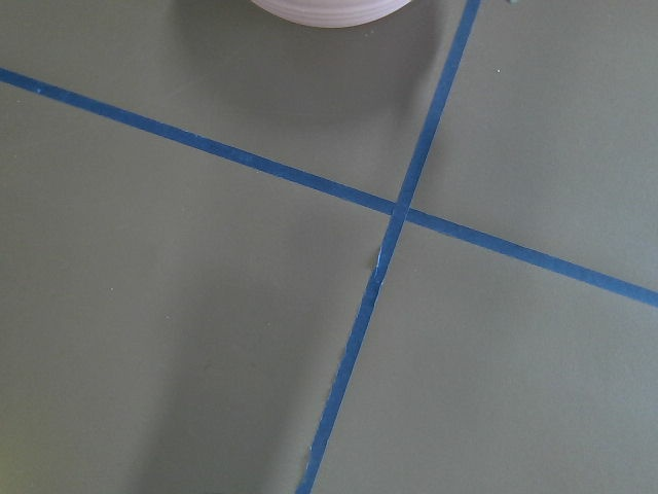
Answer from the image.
Camera distance of the spot at pixel (227, 365), in m? Reply in plain English.
0.343 m or so.

Is the spot at pixel (36, 466) at less than 0.16 m from the camera? Reply YES or NO.
NO

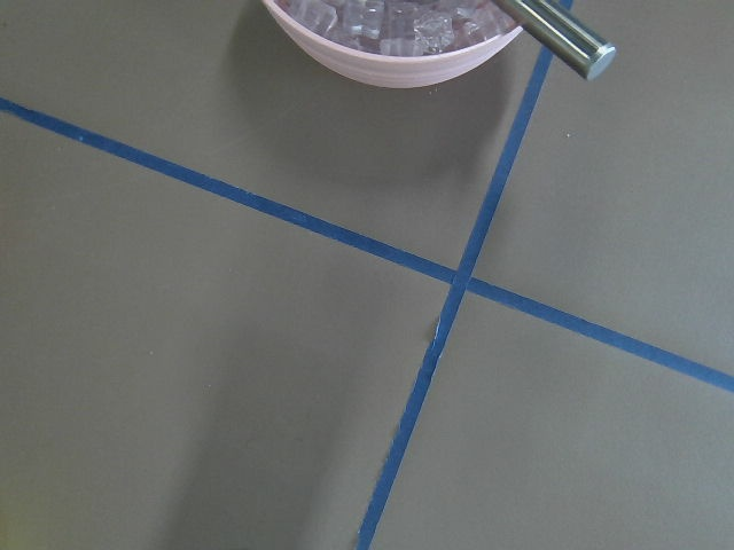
Camera distance of the spot at pixel (404, 120), in m? Reply in plain English.
0.382 m or so.

Is the spot at pixel (17, 462) at less than 0.2 m from the camera? Reply YES or NO.
NO

